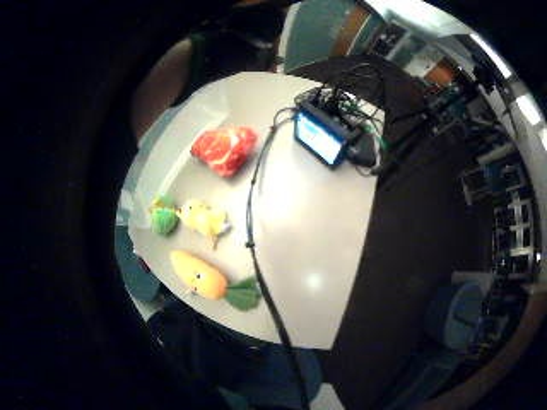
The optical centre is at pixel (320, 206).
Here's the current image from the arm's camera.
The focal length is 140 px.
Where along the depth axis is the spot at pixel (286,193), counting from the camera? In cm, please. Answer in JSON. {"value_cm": 28.2}
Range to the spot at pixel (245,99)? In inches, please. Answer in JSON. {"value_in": 12.5}
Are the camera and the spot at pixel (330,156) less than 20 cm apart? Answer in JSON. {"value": false}
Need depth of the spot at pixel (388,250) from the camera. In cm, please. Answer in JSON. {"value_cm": 127.2}
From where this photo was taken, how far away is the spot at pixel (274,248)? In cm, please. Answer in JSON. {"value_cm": 25.5}
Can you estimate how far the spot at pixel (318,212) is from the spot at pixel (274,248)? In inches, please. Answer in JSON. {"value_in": 4.5}
